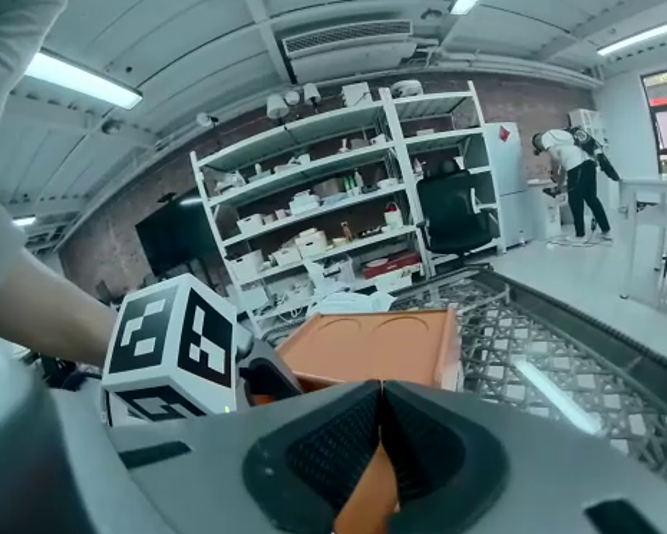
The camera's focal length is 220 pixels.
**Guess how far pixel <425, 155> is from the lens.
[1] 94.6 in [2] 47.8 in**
[1] 94.6 in

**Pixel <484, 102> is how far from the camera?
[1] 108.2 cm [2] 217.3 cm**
[2] 217.3 cm

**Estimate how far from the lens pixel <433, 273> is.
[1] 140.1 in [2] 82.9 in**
[2] 82.9 in

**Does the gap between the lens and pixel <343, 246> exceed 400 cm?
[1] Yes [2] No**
[2] No

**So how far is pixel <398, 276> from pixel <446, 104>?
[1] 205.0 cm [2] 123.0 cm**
[1] 205.0 cm

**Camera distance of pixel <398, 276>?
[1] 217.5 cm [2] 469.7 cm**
[1] 217.5 cm

